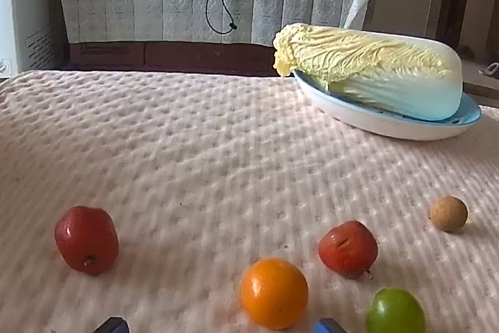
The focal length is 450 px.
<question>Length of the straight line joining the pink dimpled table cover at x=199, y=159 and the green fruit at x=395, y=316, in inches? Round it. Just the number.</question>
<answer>8</answer>
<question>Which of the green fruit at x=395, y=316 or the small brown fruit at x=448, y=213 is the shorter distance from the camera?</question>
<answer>green fruit</answer>
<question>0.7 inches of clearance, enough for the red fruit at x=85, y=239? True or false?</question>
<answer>false</answer>
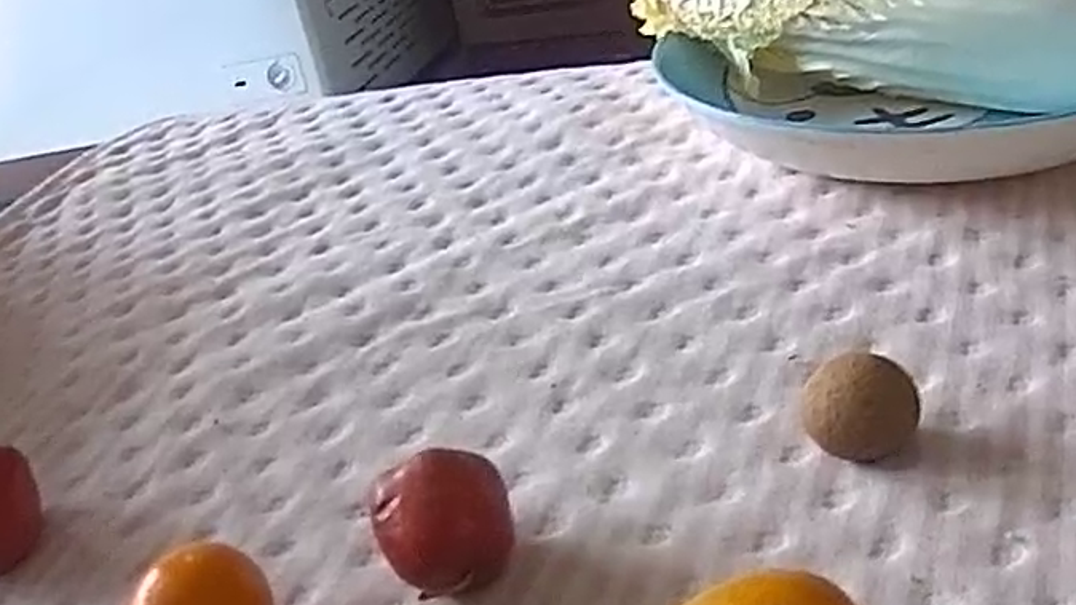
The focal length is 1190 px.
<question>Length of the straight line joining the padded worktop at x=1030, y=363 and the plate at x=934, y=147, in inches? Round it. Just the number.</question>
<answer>3</answer>
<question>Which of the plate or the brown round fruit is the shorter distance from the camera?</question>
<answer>brown round fruit</answer>
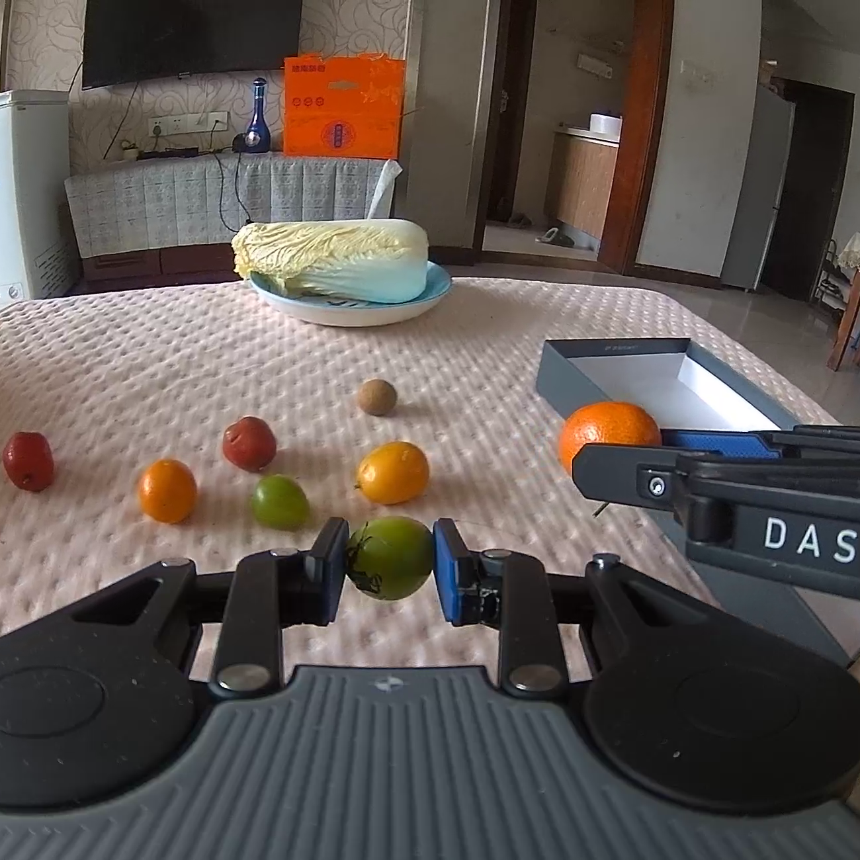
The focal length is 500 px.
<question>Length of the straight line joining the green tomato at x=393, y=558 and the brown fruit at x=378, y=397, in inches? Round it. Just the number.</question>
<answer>8</answer>
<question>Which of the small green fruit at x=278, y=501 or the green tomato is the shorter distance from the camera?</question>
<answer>green tomato</answer>
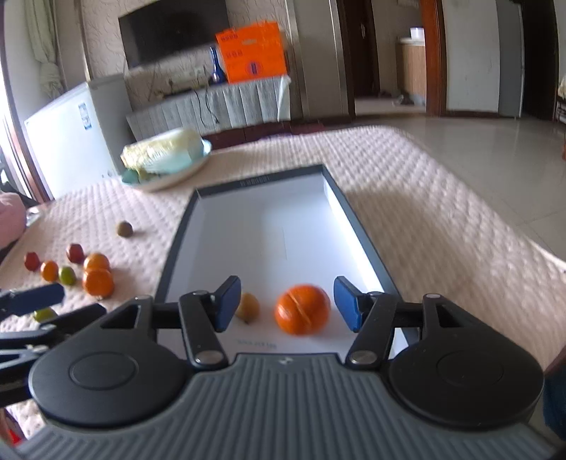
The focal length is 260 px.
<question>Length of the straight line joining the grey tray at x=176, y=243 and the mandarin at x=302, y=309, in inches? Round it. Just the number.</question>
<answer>6</answer>
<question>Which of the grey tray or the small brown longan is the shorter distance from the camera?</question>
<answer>small brown longan</answer>
